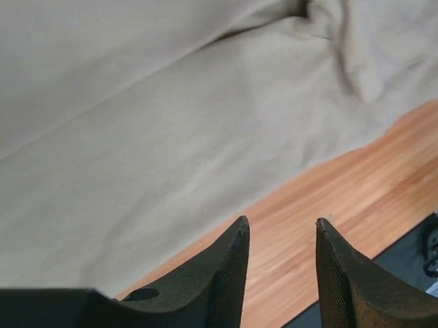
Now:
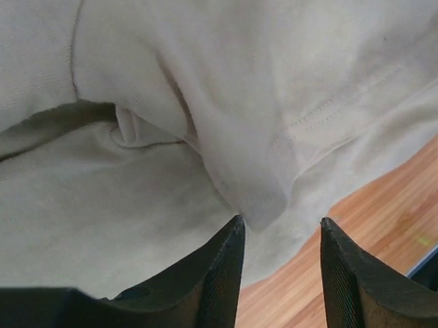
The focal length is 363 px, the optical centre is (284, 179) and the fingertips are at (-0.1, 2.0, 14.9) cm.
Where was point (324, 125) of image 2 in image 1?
[403, 45]
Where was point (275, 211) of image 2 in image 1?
[370, 96]
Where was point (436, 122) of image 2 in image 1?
out of view
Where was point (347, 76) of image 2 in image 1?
[419, 14]
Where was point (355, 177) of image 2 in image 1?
[417, 94]
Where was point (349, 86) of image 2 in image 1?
[421, 21]
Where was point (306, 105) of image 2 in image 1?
[395, 29]
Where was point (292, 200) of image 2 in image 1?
[381, 94]
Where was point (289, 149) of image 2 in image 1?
[382, 58]
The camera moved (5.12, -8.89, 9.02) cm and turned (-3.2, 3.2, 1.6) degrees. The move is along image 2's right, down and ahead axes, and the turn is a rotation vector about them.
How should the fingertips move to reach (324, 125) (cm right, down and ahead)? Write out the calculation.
Match in image 1: (403, 45)
Lens distortion: small
With the camera's turn undone = (403, 45) rotated by (3.2, -3.2, -1.6) degrees = (379, 21)
Shift in y = 21 - 125 = -104 px
Pixels from centre = 21 - 179 = -158 px
Depth = (focal length · move down - pixels from centre · move ahead) / shift = (363 · (-8.89) - (-158) · 9.02) / (-104) = (-3227.07 - (-1425.16)) / (-104) = -1801.91 / (-104) = 17.3 cm
Right of the camera = (x - centre x) · depth / focal length = (324 - 284) · 17.3 / 363 = 1.9 cm
Down from the camera = (y - centre y) · depth / focal length = (125 - 179) · 17.3 / 363 = -2.6 cm
From the fingertips = (right, down, depth) - fingertips = (1.9, -2.6, 17.3) - (-0.1, 2.0, 14.9) = (2.0, -4.6, 2.4) cm
Is that point where the fingertips would close? no
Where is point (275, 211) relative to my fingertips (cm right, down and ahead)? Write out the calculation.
Match in image 1: (370, 96)
Lens distortion: small
With the camera's turn undone = (370, 96) rotated by (3.2, -3.2, -1.6) degrees = (347, 73)
Shift in y = 73 - 211 = -138 px
Pixels from centre = 73 - 179 = -106 px
Depth = (focal length · move down - pixels from centre · move ahead) / shift = (363 · (-8.89) - (-106) · 9.02) / (-138) = (-3227.07 - (-956.12)) / (-138) = -2270.95 / (-138) = 16.5 cm
Right of the camera = (x - centre x) · depth / focal length = (275 - 284) · 16.5 / 363 = -0.4 cm
Down from the camera = (y - centre y) · depth / focal length = (211 - 179) · 16.5 / 363 = 1.5 cm
From the fingertips = (right, down, depth) - fingertips = (-0.4, 1.5, 16.5) - (-0.1, 2.0, 14.9) = (-0.3, -0.5, 1.6) cm
Is that point where the fingertips would close? maybe
